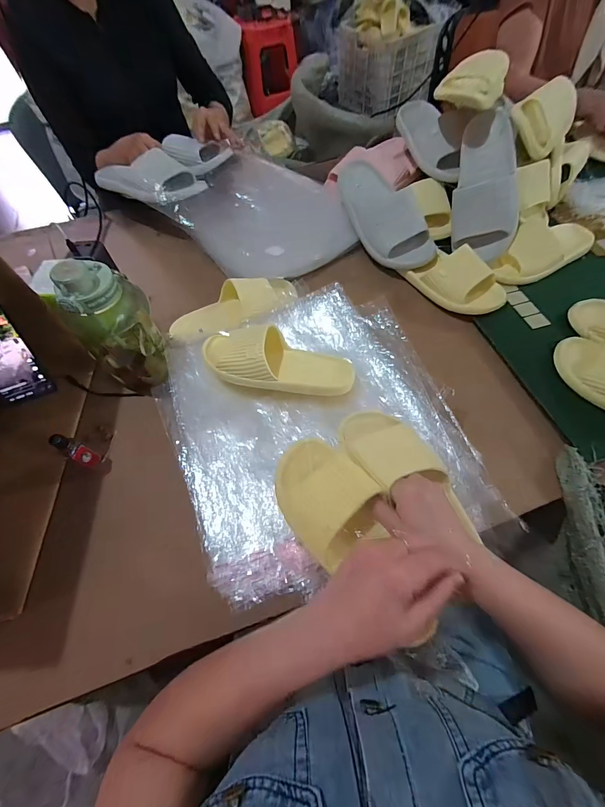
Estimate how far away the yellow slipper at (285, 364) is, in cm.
52.7
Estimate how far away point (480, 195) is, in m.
0.603
